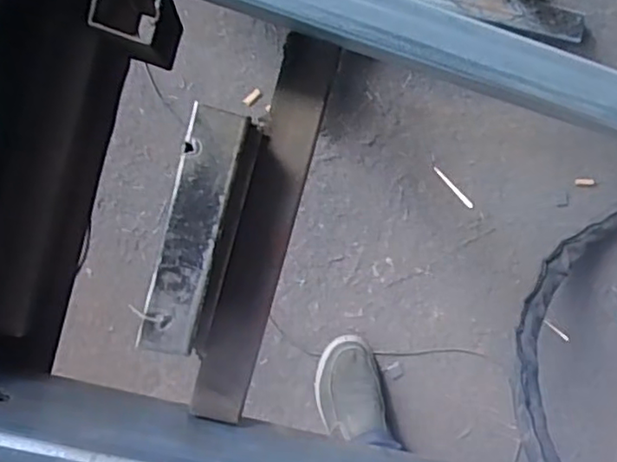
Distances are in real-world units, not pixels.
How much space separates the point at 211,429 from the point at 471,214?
3.051ft

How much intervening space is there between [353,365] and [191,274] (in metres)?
0.873

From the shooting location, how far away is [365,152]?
42.31 inches

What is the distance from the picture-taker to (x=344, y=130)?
106.2 cm

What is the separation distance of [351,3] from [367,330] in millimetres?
924

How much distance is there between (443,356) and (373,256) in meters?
0.220

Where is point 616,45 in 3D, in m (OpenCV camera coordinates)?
(0.537, -0.324, 1.098)

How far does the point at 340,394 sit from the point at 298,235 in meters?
0.272

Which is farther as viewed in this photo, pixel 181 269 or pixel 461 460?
pixel 461 460

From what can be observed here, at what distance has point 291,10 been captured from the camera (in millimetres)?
203

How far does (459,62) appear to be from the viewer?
0.699 feet

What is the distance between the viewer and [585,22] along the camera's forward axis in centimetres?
105.3

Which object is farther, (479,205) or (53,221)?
(479,205)

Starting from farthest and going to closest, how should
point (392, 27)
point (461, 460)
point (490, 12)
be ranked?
1. point (461, 460)
2. point (490, 12)
3. point (392, 27)

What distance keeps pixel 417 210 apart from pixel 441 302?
0.537 ft

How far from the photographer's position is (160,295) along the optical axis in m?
0.212

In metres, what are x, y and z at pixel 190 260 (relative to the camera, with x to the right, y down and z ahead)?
(-0.039, 0.010, 0.212)

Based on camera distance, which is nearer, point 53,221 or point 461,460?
point 53,221

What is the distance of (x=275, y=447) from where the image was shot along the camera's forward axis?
23.8cm

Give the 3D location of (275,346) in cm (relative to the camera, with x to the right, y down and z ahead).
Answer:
(-5.7, 19.7, 109.7)

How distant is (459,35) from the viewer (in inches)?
8.29

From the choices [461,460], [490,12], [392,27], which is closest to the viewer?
[392,27]

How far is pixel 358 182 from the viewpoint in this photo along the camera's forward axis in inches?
42.44
